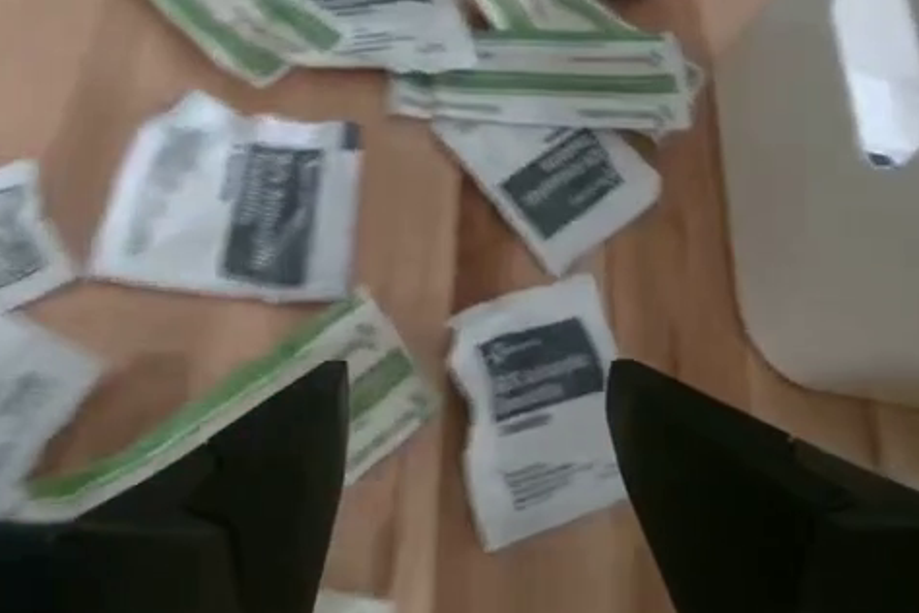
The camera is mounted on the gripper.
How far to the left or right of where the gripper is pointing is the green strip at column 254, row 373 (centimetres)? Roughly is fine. Probably 5 centimetres left.
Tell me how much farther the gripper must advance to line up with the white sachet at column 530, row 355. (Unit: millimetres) Roughly 42 millimetres.
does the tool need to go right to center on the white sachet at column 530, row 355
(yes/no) Yes
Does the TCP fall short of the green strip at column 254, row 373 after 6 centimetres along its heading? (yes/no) No
